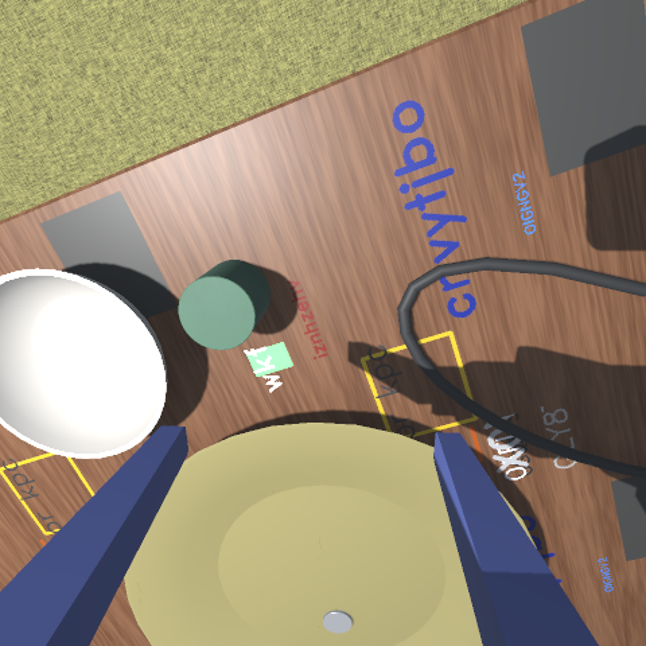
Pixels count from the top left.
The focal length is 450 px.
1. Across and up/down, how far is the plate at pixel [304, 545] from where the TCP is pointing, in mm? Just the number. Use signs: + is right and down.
-15, 158
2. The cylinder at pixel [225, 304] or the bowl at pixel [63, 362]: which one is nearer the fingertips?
cylinder
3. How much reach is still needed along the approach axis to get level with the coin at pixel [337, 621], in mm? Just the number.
104
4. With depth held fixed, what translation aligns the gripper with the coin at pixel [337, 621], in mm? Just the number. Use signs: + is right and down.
6, 222
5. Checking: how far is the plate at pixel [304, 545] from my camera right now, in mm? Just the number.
291
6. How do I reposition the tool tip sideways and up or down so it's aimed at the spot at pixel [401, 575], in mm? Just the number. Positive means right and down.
48, 180
